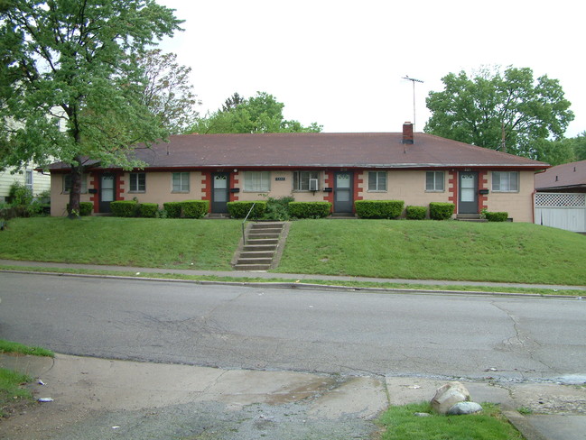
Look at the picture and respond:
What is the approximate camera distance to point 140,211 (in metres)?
26.8

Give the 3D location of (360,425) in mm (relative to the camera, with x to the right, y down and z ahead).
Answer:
(714, 2167, 5496)

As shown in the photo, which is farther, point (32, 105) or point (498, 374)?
point (32, 105)

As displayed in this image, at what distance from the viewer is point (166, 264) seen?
1877 cm

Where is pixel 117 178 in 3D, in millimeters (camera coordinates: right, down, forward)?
(-9531, -2284, 28344)

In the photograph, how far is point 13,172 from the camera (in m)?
21.5

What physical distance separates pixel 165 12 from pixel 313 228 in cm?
1194

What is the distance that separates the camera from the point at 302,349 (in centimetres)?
869

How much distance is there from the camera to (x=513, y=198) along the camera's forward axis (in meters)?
26.9

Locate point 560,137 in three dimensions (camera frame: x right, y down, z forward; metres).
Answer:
(24.58, -7.60, 47.91)

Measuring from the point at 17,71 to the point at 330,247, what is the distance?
15302mm

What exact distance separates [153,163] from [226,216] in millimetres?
5081

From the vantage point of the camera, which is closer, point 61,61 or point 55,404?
point 55,404

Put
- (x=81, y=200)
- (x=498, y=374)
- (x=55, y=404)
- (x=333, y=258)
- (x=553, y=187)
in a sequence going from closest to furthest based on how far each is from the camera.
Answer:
(x=55, y=404) → (x=498, y=374) → (x=333, y=258) → (x=81, y=200) → (x=553, y=187)

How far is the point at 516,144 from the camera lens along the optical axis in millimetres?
48125

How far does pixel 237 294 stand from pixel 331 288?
3026 millimetres

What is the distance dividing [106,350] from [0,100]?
59.4ft

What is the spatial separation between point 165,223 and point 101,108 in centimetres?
559

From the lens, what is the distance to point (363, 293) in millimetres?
14672

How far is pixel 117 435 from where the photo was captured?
5.23m

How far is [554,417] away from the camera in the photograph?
5.43 m

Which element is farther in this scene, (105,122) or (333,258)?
(105,122)

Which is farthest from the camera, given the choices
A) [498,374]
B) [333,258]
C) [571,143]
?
[571,143]
